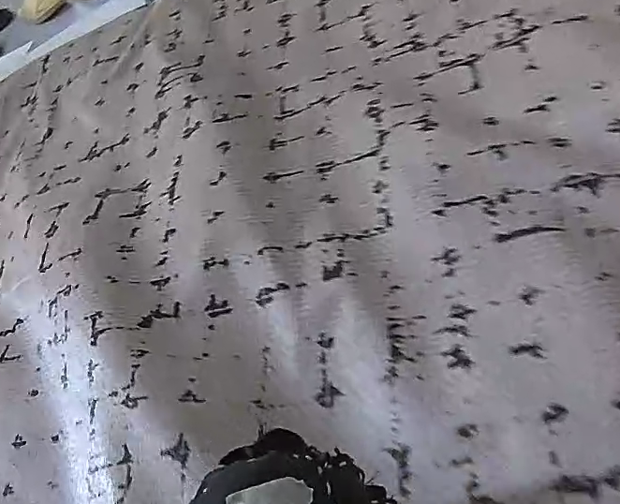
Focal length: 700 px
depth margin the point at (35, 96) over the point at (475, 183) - 185 mm.
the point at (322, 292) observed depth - 217 mm.
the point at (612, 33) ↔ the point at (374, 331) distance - 145 mm.
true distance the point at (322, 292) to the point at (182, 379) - 51 mm.
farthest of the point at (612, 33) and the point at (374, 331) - The point at (612, 33).
